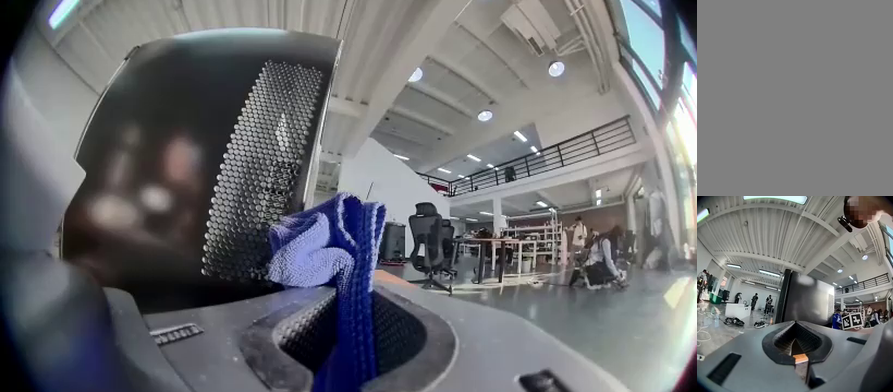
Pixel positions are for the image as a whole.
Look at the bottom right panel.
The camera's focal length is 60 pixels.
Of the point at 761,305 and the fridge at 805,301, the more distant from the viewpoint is the point at 761,305.
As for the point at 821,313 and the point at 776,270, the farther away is the point at 776,270.
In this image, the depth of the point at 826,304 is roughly 35 centimeters.
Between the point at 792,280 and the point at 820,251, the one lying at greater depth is the point at 820,251.
